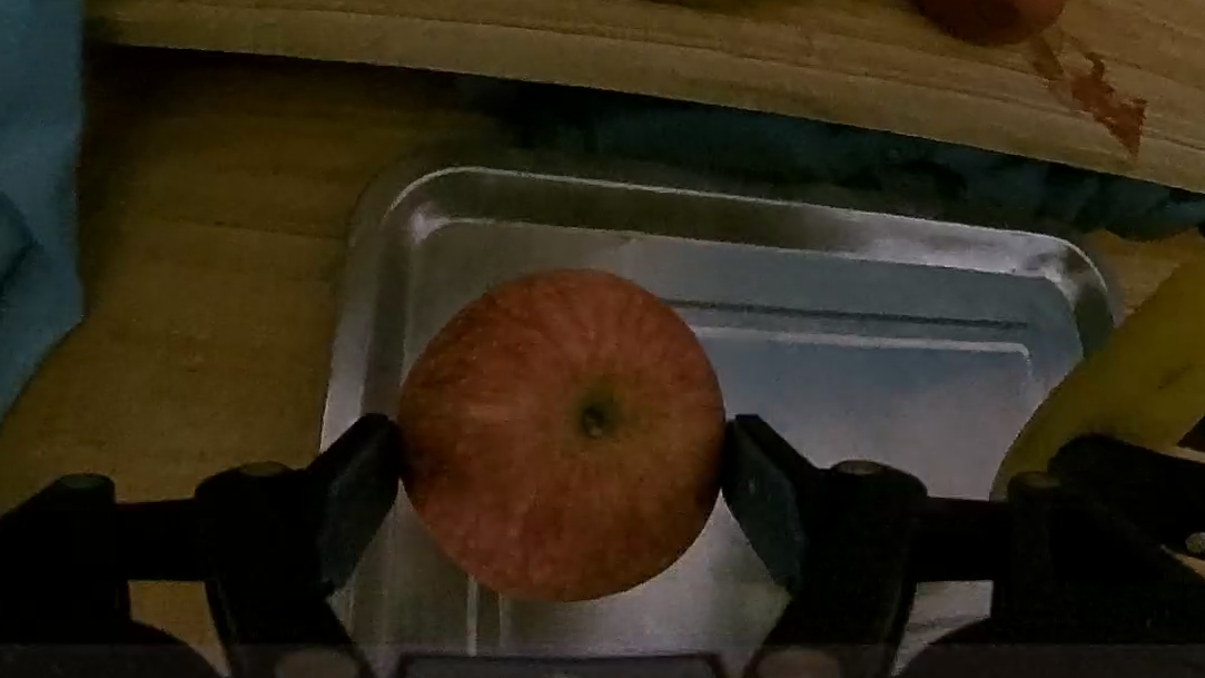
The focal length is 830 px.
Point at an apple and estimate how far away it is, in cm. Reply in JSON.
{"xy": [562, 416], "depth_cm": 13.3}
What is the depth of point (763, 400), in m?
0.261
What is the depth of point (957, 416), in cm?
26.9
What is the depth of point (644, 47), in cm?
25.0
